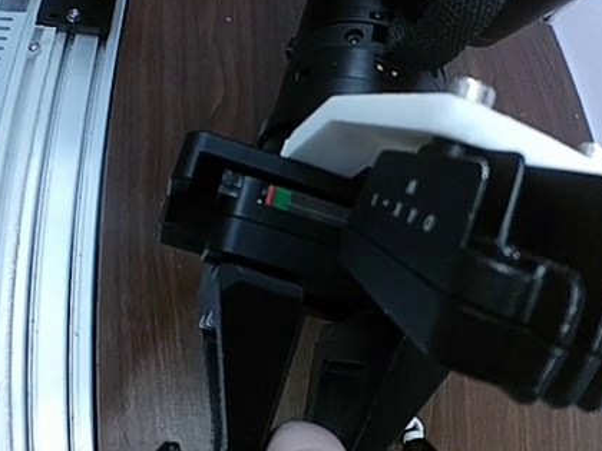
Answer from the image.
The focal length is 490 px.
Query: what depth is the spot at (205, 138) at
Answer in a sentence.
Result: Its depth is about 11.0cm.
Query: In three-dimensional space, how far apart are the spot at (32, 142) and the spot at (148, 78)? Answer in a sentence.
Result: My estimate is 11.6cm.
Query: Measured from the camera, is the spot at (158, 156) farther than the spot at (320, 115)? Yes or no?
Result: Yes.
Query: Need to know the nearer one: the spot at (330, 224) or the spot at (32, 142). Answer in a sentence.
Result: The spot at (330, 224) is nearer.
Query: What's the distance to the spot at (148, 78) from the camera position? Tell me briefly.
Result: Roughly 39.3cm.
